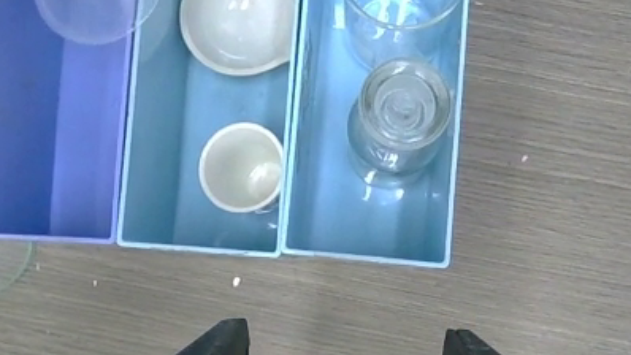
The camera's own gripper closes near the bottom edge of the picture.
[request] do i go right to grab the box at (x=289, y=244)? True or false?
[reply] False
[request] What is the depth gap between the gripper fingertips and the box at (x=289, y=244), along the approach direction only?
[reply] The box at (x=289, y=244) is 4.2 inches ahead.
